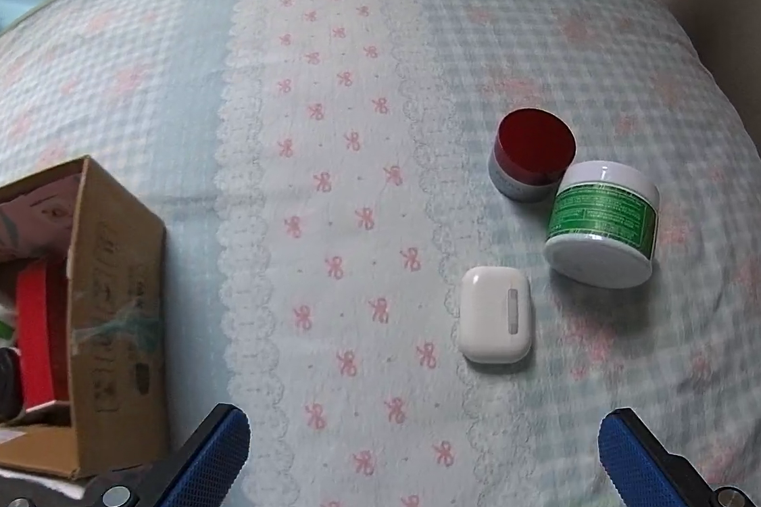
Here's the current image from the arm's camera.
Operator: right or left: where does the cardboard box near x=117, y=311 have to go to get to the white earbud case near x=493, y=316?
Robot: right
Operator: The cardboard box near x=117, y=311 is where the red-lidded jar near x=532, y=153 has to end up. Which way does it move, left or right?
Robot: left
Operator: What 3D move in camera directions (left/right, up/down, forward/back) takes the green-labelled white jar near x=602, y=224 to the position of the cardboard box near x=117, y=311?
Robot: left 26.8 cm, down 4.8 cm, back 2.5 cm
